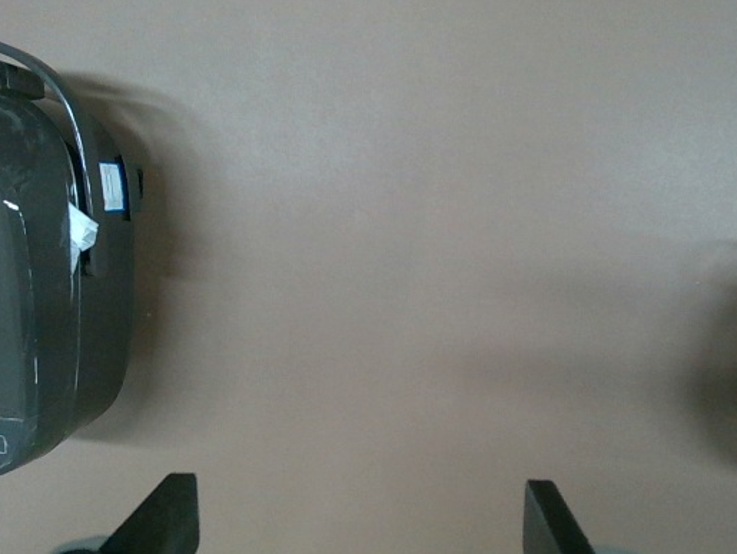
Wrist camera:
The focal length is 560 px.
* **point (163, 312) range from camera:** 65.1 cm
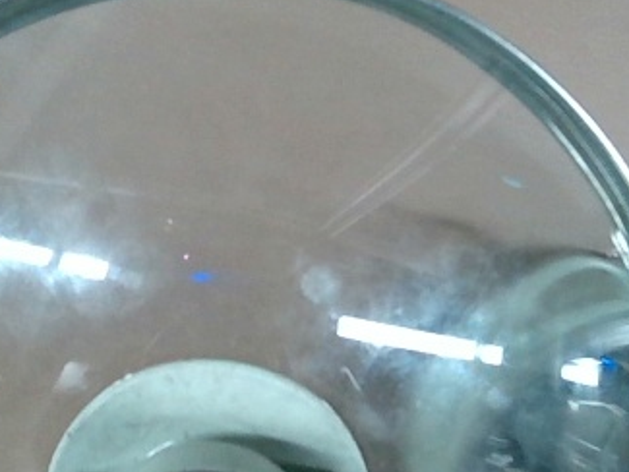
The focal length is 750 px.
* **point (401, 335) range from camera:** 28.3 cm
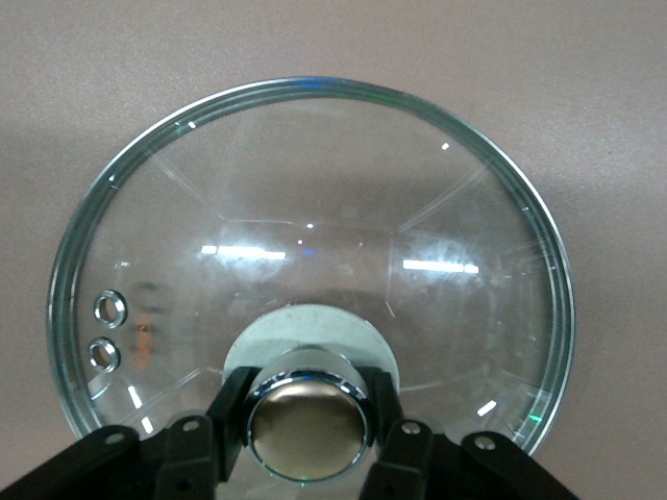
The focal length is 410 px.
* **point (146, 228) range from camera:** 17.7 cm
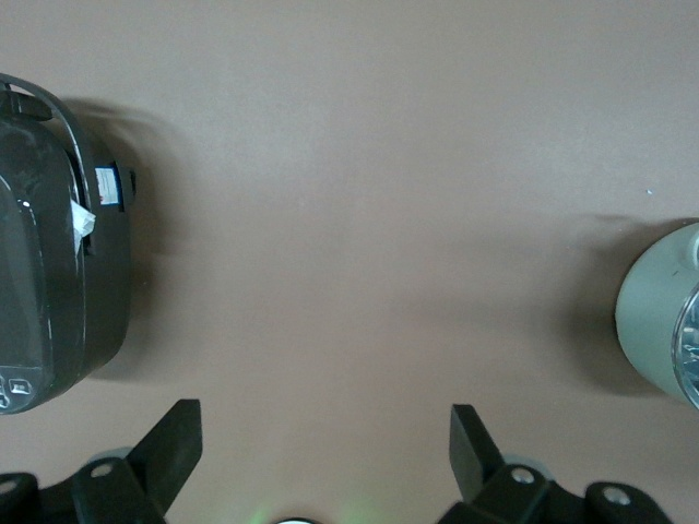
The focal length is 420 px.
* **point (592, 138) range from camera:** 56.1 cm
